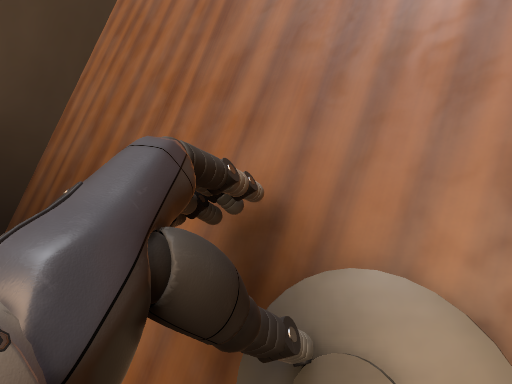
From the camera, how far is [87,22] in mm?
1079

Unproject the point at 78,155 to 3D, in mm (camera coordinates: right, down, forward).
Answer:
(-257, -53, 477)

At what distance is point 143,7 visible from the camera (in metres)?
0.53

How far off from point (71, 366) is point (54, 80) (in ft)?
3.95

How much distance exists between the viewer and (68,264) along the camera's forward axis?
72mm

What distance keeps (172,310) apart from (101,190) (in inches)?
1.62

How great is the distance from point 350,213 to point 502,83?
0.358ft

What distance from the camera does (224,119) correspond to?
312mm

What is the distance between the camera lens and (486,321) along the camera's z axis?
0.15 m

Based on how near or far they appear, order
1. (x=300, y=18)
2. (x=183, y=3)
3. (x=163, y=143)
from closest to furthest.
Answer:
(x=163, y=143), (x=300, y=18), (x=183, y=3)

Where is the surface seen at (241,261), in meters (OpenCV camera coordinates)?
(-0.011, 0.051, 0.243)

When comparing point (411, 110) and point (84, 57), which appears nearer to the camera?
point (411, 110)

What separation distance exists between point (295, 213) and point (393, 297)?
0.293ft

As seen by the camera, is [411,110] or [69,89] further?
[69,89]

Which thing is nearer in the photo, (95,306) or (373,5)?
(95,306)

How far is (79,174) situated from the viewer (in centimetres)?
45.4

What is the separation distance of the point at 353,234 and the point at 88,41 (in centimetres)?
120.1

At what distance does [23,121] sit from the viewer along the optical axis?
3.252ft

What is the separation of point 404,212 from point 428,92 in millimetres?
79

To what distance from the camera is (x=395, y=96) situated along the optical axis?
217 millimetres

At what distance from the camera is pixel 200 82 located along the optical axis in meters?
0.36

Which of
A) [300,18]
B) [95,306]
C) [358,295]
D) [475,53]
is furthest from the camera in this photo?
[300,18]

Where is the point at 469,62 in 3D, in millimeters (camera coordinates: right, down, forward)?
(127, -77, 196)
